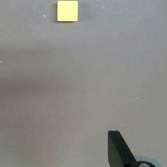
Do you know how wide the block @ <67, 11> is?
51 millimeters.
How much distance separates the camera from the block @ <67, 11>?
540 millimeters.
